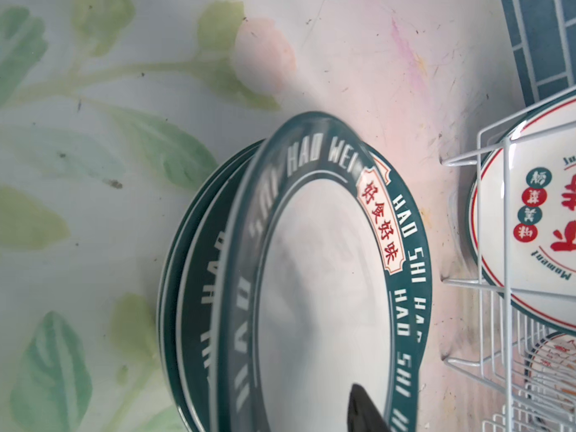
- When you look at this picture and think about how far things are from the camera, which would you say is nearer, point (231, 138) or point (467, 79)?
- Point (231, 138).
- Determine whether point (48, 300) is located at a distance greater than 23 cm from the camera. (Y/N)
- N.
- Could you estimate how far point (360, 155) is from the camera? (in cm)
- Roughly 17.3 cm.
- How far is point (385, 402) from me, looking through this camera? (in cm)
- Roughly 17.4 cm.
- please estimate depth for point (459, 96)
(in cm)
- Roughly 31.3 cm.
